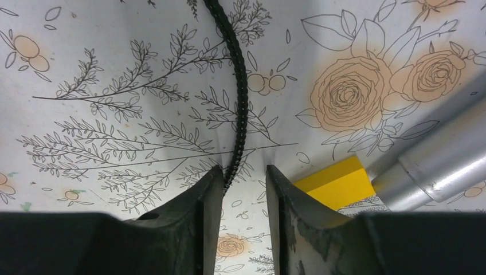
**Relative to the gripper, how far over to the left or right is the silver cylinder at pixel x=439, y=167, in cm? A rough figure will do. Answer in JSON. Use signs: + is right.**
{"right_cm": 10}

